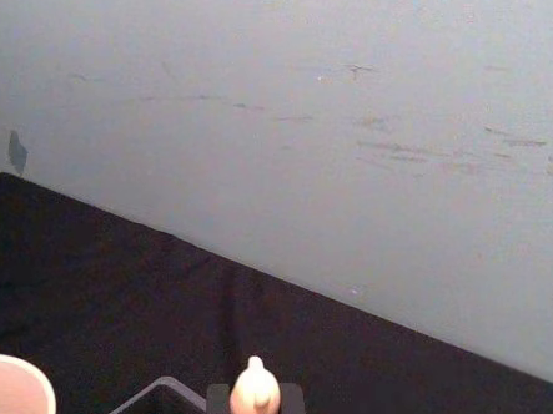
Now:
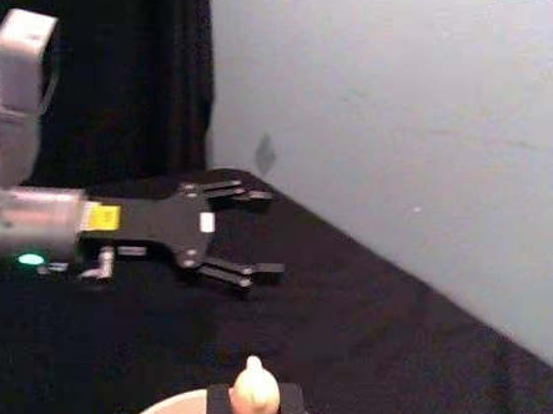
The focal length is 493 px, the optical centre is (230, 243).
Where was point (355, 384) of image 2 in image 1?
[102, 334]
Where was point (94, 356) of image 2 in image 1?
out of view
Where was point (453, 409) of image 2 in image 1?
[187, 330]
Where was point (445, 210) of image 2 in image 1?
[168, 167]
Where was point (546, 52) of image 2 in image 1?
[198, 18]
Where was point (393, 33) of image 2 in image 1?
[89, 14]
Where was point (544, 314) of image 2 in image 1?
[254, 236]
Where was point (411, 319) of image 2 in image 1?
[156, 268]
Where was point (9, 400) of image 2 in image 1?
out of view
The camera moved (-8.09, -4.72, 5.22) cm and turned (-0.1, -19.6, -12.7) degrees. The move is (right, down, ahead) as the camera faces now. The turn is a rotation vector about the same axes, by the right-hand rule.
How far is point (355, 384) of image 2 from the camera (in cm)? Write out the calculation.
Match in image 1: (102, 334)
Lens distortion: small
Corrected for the turn = (102, 334) rotated by (0.1, 19.6, 12.7) degrees = (256, 319)
Parallax in x = 256 - 355 = -99 px
Pixels from centre = 256 - 230 = 26 px
Depth = (focal length * move right - pixels from centre * move ahead) / parallax = (493 * (-8.09) - 26 * 5.22) / (-99) = (-3988.37 - 135.72) / (-99) = -4124.09 / (-99) = 41.7 cm
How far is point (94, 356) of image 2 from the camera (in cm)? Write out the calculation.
Match in image 1: out of view, so can't triangulate
Depth by eye: about 43.6 cm
